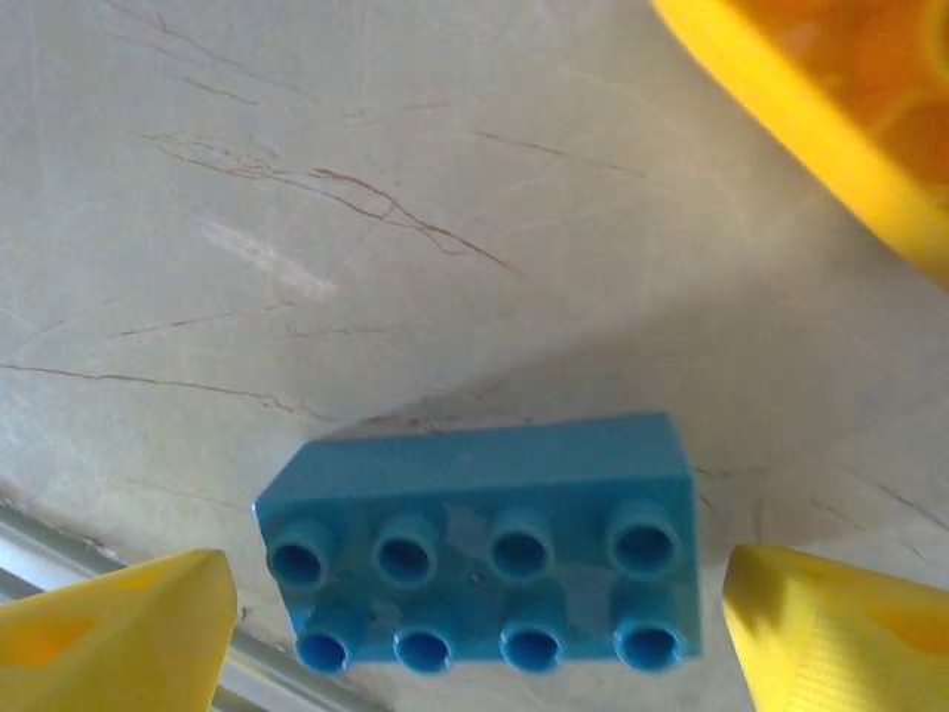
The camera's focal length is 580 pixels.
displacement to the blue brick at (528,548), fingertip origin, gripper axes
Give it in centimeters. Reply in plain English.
Your fingertips get to the blue brick if you move the hand 0.7 centimetres right, 1.2 centimetres up and 0.6 centimetres back.
